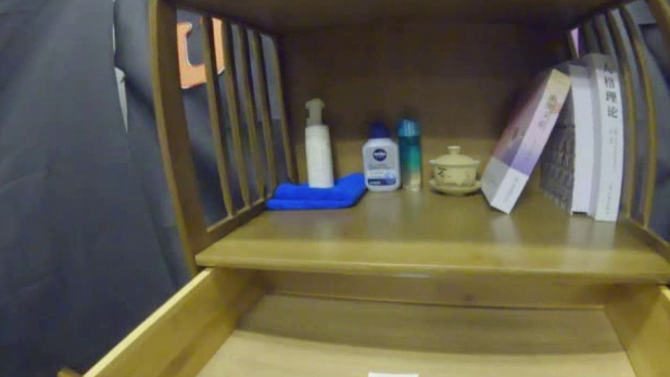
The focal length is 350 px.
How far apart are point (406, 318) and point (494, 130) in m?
0.406

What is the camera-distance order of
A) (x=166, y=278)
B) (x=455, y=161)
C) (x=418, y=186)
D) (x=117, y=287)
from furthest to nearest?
(x=166, y=278)
(x=117, y=287)
(x=418, y=186)
(x=455, y=161)

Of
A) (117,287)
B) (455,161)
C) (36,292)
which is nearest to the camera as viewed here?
(455,161)

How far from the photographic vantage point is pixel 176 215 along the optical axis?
368 millimetres

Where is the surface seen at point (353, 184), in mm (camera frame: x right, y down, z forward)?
(32, -9, 620)

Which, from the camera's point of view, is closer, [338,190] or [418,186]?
[338,190]

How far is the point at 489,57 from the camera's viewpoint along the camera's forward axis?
1.783 ft

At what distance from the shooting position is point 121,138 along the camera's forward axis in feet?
3.629

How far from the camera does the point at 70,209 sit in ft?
3.012

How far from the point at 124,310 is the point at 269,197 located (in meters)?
0.958

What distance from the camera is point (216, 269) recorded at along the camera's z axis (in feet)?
1.247

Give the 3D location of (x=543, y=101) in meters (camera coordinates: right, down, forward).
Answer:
(0.272, -0.150, 0.392)

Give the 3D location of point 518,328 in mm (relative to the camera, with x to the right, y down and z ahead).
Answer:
(216, 173, 332)

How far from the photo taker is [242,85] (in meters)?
0.517

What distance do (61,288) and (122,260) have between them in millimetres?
276

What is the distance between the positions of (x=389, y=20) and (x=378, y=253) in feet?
1.628

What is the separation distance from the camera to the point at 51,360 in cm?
72.7

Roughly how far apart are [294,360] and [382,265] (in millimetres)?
154

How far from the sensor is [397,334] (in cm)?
35.9

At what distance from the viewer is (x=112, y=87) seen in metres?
1.054

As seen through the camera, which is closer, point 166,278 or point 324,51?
point 324,51

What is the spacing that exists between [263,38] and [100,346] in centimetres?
123.2

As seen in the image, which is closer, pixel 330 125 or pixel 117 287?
pixel 330 125
